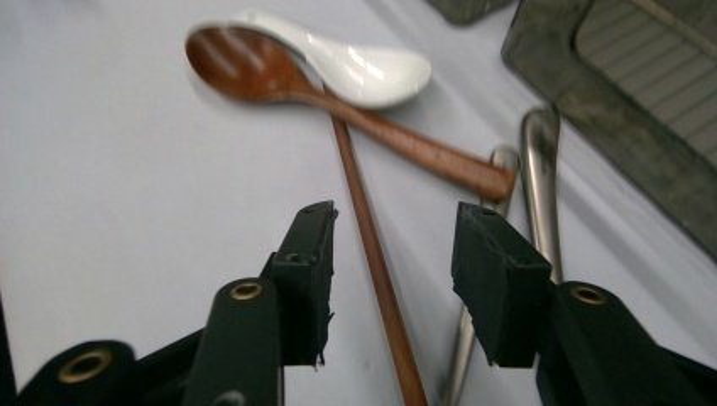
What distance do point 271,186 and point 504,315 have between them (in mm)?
129

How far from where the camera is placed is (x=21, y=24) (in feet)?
0.793

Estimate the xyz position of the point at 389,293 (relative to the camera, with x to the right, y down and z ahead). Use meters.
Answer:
(0.013, 0.037, 0.149)

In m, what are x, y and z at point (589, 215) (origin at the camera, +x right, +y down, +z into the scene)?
(0.101, 0.005, 0.160)

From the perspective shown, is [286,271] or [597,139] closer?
[286,271]

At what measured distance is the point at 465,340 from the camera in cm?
14.1

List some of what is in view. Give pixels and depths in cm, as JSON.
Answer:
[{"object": "thin brown chopstick", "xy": [372, 254], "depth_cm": 15.6}, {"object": "wooden spoon", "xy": [279, 76], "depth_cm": 18.8}, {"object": "white ceramic spoon", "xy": [355, 65], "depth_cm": 18.9}]

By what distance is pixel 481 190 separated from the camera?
16.0 cm

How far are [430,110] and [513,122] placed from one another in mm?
41

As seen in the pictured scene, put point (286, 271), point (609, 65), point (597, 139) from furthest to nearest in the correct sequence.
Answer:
point (609, 65) → point (597, 139) → point (286, 271)

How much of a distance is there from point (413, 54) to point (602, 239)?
0.394ft

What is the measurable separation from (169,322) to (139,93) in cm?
13.3

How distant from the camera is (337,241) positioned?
16.2 centimetres

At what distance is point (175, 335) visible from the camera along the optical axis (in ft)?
0.490

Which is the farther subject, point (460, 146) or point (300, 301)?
point (460, 146)

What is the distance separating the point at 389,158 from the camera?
0.178m

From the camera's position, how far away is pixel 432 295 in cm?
15.0

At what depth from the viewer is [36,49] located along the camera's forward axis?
0.230 metres
